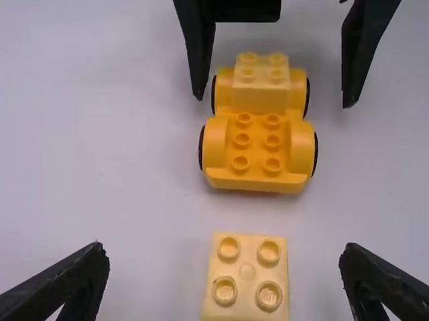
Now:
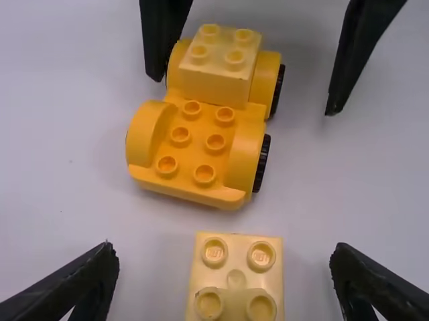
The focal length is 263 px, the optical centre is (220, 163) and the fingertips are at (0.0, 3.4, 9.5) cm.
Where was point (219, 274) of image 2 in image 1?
[233, 267]
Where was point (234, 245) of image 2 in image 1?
[246, 243]
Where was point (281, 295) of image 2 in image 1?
[286, 285]
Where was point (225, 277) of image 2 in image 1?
[238, 269]
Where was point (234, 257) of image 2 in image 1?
[246, 252]
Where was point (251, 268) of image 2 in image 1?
[261, 262]
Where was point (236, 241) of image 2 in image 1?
[247, 239]
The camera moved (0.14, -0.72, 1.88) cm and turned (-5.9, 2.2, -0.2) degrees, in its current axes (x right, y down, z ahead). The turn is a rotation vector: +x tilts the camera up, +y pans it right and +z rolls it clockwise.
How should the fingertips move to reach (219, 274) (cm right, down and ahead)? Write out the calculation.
In image 1: (233, 267)
Lens distortion: small
With the camera's turn undone = (233, 267) rotated by (5.9, -2.2, 0.2) degrees = (222, 237)
Shift in y = 237 - 274 = -37 px
Pixels from centre = 237 - 163 = 74 px
Depth = (focal length * move down - pixels from centre * move ahead) / shift = (263 * (-0.72) - 74 * 1.88) / (-37) = (-189.36 - 139.12) / (-37) = -328.48 / (-37) = 8.9 cm
Right of the camera = (x - centre x) * depth / focal length = (219 - 220) * 8.9 / 263 = 0.0 cm
Down from the camera = (y - centre y) * depth / focal length = (274 - 163) * 8.9 / 263 = 3.8 cm
Offset = (right, down, depth) - fingertips = (0.0, 3.8, 8.9) - (0.0, 3.4, 9.5) = (0.0, 0.4, -0.6) cm
Would closing now pinch that exact spot? yes
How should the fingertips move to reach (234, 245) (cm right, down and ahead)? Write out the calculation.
In image 1: (246, 243)
Lens distortion: small
With the camera's turn undone = (246, 243) rotated by (5.9, -2.2, 0.2) degrees = (235, 214)
Shift in y = 214 - 245 = -31 px
Pixels from centre = 214 - 163 = 51 px
Depth = (focal length * move down - pixels from centre * move ahead) / shift = (263 * (-0.72) - 51 * 1.88) / (-31) = (-189.36 - 95.88) / (-31) = -285.24 / (-31) = 9.2 cm
Right of the camera = (x - centre x) * depth / focal length = (234 - 220) * 9.2 / 263 = 0.5 cm
Down from the camera = (y - centre y) * depth / focal length = (245 - 163) * 9.2 / 263 = 2.9 cm
Offset = (right, down, depth) - fingertips = (0.5, 2.9, 9.2) - (0.0, 3.4, 9.5) = (0.5, -0.5, -0.3) cm
Would closing now pinch that exact spot? yes
